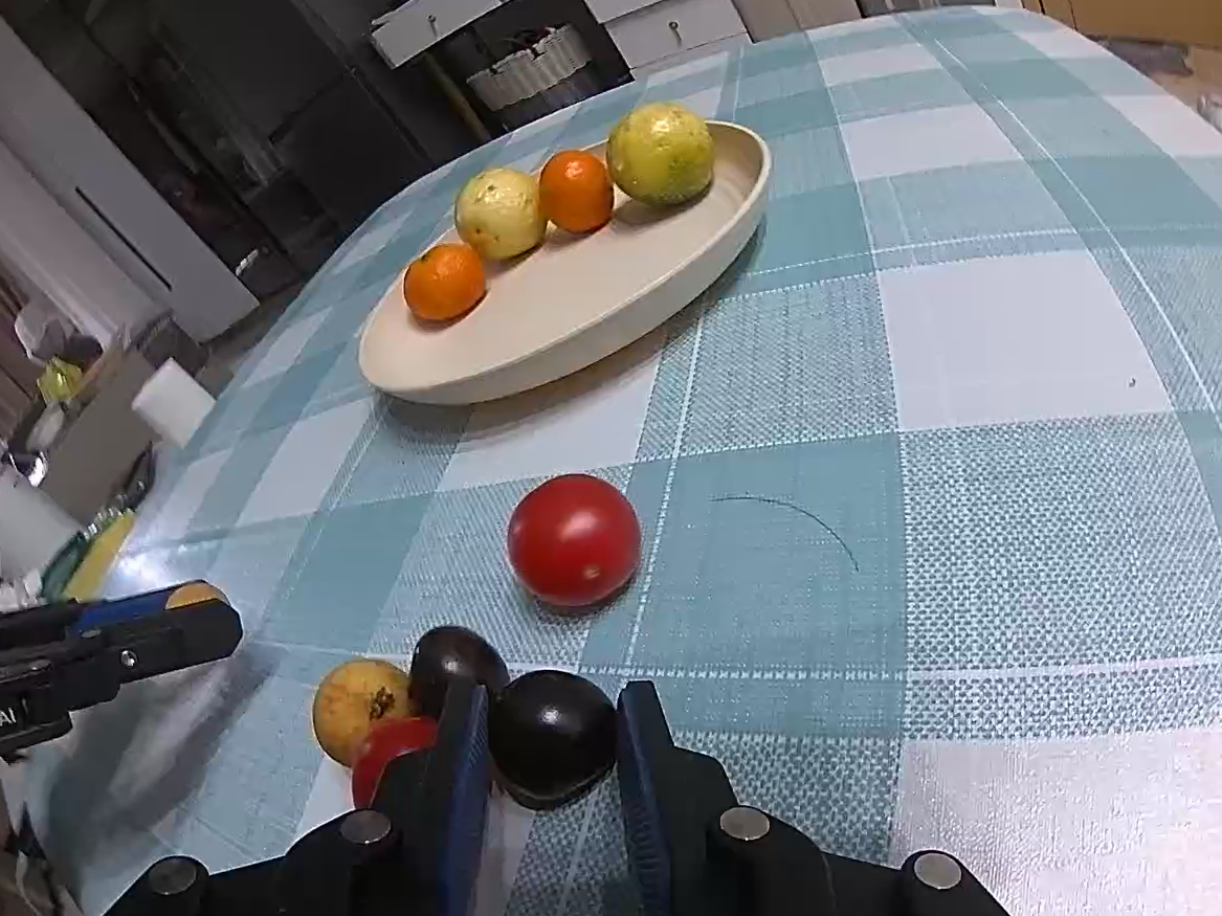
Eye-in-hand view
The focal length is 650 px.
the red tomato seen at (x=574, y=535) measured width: 30 mm
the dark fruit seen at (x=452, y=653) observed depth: 136 mm
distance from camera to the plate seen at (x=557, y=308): 249 mm
